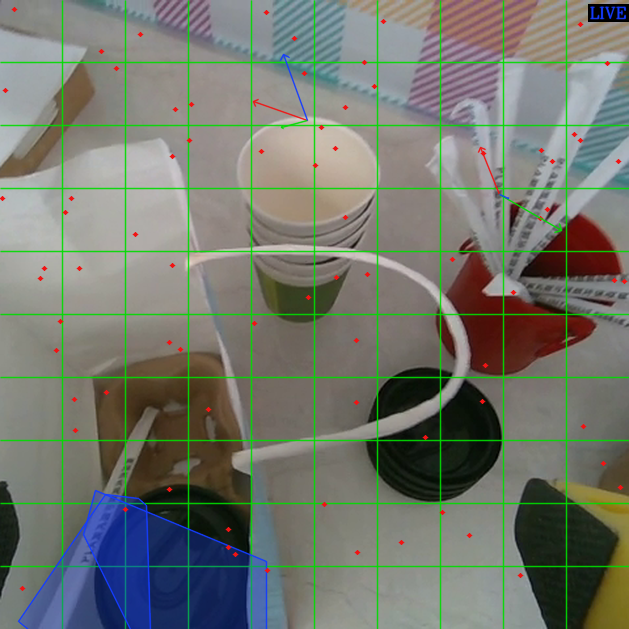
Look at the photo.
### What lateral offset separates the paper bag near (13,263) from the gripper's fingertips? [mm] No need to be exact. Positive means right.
-120

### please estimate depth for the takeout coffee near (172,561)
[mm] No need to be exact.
268

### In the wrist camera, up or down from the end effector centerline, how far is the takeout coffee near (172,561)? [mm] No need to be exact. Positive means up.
-161

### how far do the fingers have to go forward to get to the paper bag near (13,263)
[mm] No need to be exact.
166

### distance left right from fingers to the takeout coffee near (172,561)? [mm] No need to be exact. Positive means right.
-47

